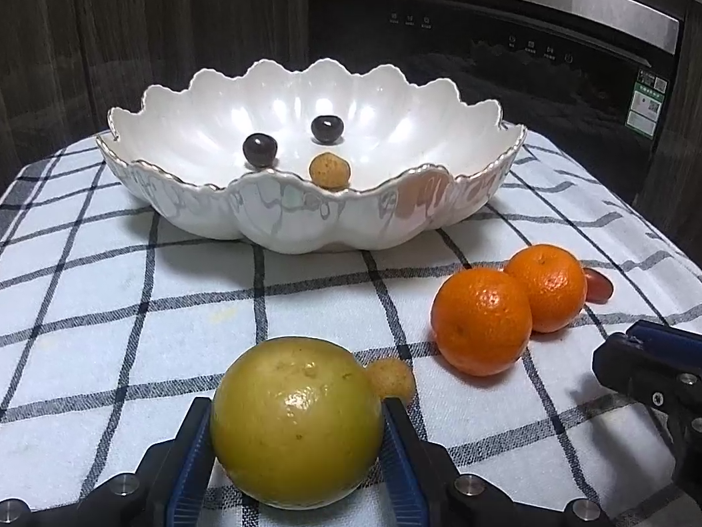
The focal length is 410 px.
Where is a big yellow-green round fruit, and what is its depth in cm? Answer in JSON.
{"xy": [295, 410], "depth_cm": 9.1}
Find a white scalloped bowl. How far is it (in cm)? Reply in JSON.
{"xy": [402, 127], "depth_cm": 33.6}
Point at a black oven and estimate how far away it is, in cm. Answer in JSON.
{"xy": [576, 61], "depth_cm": 37.4}
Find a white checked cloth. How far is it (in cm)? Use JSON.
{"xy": [73, 338], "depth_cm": 18.2}
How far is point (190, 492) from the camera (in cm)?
8.1
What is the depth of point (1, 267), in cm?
22.3
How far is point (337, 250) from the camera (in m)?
0.23
